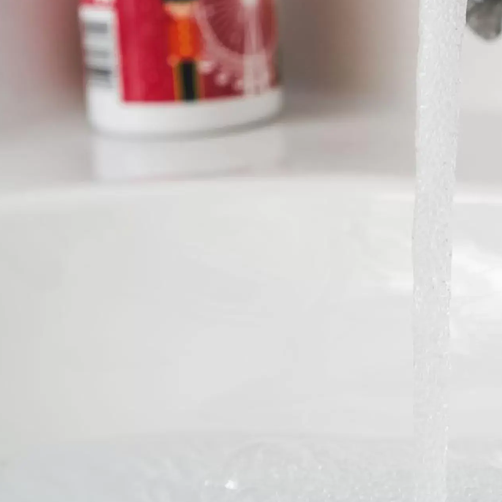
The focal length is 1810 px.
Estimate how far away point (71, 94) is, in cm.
72.3
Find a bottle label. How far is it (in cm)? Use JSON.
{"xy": [185, 15], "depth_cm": 65.0}
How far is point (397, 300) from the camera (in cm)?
54.7
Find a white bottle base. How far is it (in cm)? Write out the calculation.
Position in the image: (178, 114)
Edge pixels: (90, 116), (280, 109)
Apparent size = sqrt((280 - 90)^2 + (116 - 109)^2) = 190 px
True size: about 6.9 cm
Distance from the camera = focal length * true size / apparent size = 1810 * 6.9 / 190 = 65.7 cm
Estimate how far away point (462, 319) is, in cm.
53.7
